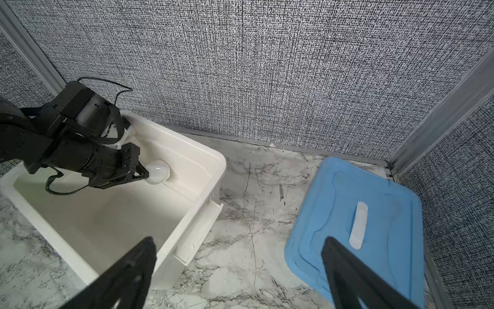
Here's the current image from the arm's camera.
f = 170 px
How much approach distance remains between the fingertips and the white bin @ (219, 160)?

0.225 meters

teleop check: sideways distance from claw to the white bin @ (219, 160)?

Left by 0.035 meters

